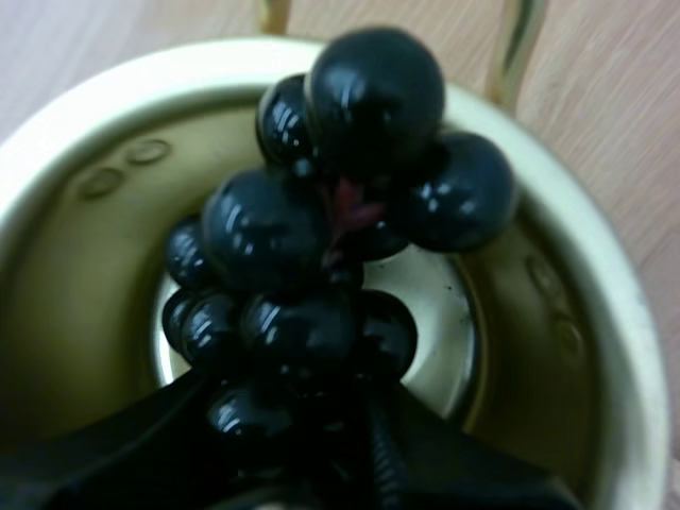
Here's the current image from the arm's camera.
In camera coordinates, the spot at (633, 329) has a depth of 7.5 cm.
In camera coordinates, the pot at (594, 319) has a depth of 8.1 cm.
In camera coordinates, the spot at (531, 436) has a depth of 10.7 cm.
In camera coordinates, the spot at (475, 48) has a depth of 14.3 cm.
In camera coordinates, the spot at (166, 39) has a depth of 15.4 cm.
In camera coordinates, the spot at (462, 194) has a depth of 6.8 cm.
